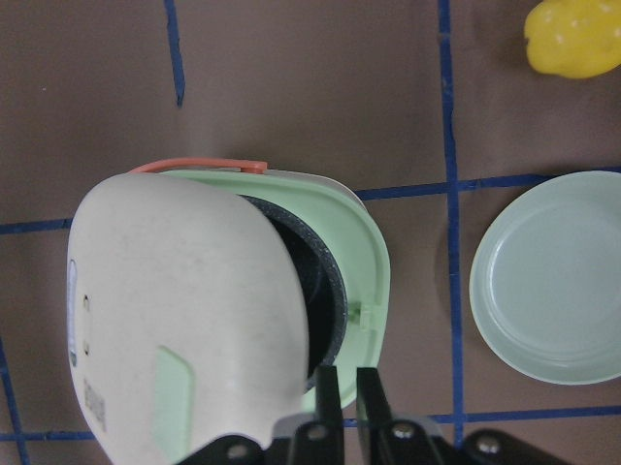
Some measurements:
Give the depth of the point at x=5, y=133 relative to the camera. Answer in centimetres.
44.0 centimetres
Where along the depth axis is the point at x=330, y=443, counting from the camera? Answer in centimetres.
10.9 centimetres
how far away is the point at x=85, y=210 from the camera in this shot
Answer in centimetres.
25.8 centimetres
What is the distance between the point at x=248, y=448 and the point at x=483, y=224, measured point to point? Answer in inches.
14.4 inches
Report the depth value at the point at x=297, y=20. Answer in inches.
15.8 inches
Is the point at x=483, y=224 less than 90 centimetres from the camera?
yes
